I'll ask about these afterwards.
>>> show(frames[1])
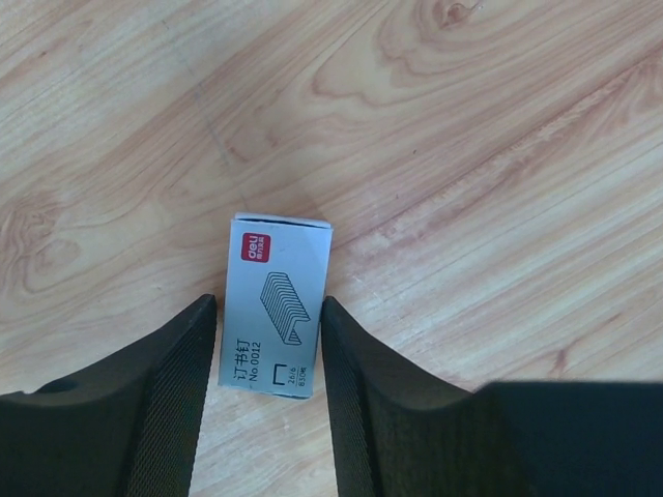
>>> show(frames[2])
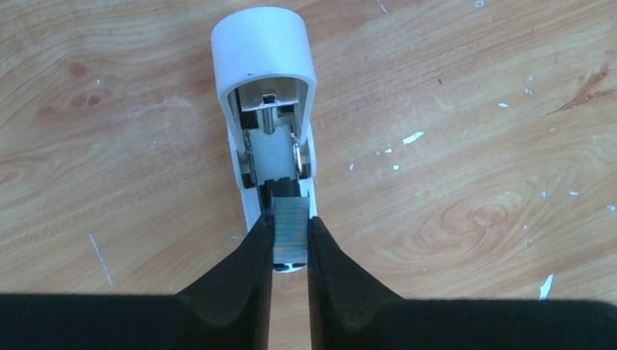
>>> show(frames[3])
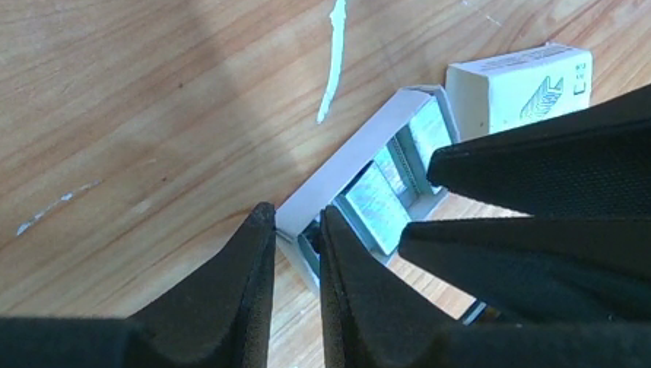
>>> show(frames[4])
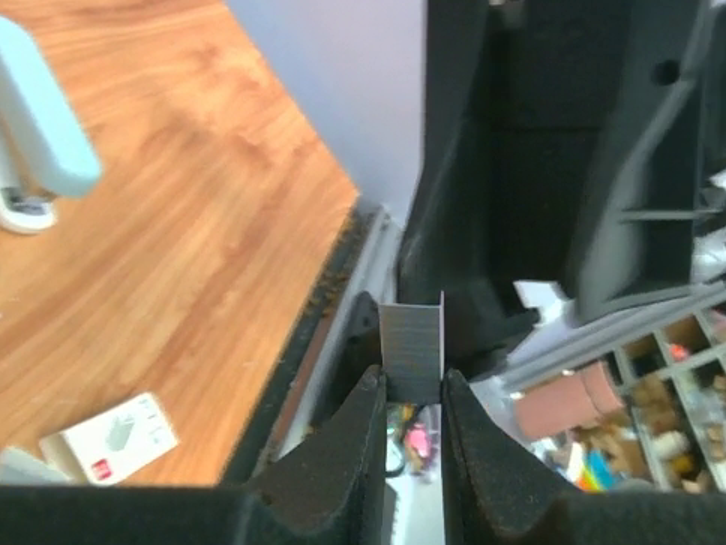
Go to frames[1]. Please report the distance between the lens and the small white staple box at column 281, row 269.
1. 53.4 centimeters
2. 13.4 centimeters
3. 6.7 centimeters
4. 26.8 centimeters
2.
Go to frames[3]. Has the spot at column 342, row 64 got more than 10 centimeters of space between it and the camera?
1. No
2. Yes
2.
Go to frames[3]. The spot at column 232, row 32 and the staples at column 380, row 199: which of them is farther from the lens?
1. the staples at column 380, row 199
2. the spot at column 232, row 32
1.
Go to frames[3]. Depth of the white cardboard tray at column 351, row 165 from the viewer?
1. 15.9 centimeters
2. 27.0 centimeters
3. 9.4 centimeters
1.
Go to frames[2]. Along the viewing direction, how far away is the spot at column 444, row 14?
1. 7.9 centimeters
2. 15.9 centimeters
2.
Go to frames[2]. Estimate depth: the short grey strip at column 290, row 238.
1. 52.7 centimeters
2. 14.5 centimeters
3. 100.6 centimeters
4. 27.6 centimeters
2.
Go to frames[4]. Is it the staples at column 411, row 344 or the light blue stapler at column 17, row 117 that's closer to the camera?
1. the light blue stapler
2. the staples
2.
